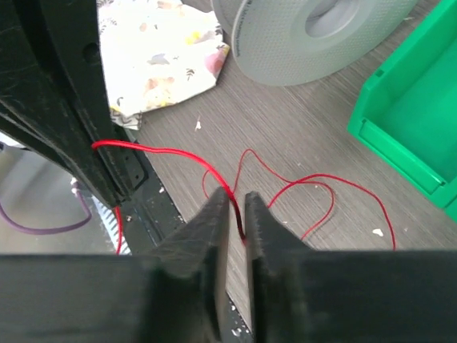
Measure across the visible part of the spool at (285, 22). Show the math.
Real size ≈ 19.2 cm
Edges: (219, 22), (400, 22)
Apparent size = 400 - 219 = 181 px
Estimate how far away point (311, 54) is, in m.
0.36
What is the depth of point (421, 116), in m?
0.36
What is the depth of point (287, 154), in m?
0.43
